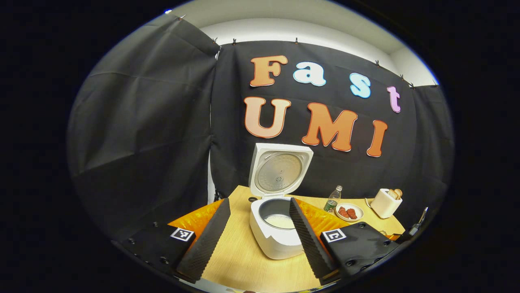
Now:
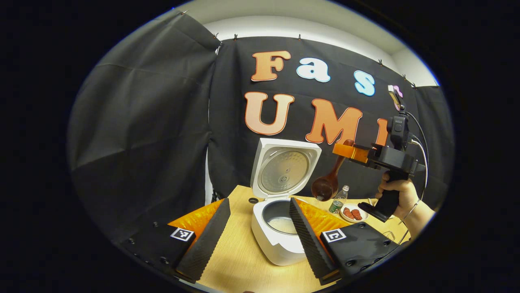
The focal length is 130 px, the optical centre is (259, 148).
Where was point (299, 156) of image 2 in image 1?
[292, 159]
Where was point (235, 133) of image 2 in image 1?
[236, 136]
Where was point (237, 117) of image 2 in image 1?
[237, 121]
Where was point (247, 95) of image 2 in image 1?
[246, 100]
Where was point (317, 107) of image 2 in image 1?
[312, 110]
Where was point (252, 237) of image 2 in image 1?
[250, 233]
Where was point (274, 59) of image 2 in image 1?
[271, 64]
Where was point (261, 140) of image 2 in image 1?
[257, 144]
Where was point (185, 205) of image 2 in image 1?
[189, 205]
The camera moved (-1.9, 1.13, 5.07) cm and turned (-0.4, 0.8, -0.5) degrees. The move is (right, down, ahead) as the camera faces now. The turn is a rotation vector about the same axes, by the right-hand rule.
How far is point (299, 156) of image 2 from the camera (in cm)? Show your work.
In image 1: (292, 159)
Lens distortion: small
Without the rotation = (292, 159) rotated by (0.4, -0.8, 0.5) degrees = (290, 158)
Disparity in x = 290 - 299 = -9 px, too small to triangulate
Depth ≈ 41.2 cm
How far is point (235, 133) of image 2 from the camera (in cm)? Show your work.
In image 1: (236, 136)
Lens distortion: small
Without the rotation = (236, 136) rotated by (0.4, -0.8, 0.5) degrees = (234, 135)
Disparity in y = 135 - 133 = 2 px, too small to triangulate
Depth ≈ 93.1 cm
